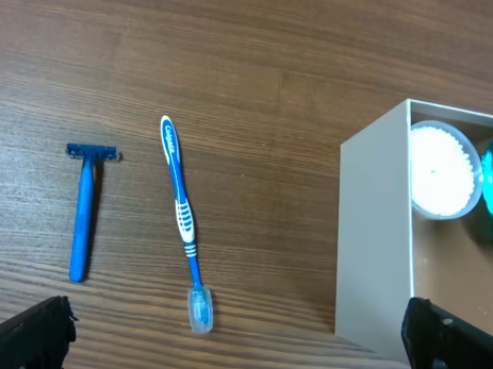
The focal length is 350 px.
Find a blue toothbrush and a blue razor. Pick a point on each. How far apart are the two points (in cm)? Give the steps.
Blue toothbrush: pixel (199, 297), depth ≈ 27.7 cm
Blue razor: pixel (93, 153), depth ≈ 28.7 cm
Offset across the image ≈ 14.7 cm
Depth offset = 28.7 − 27.7 = 1.0 cm
Straight-line distance = √(offset across the image² + depth offset²) = √(14.7² + 1.0²) = 14.7 cm
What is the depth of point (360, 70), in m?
0.375
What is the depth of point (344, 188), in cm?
32.9
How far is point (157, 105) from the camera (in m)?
0.320
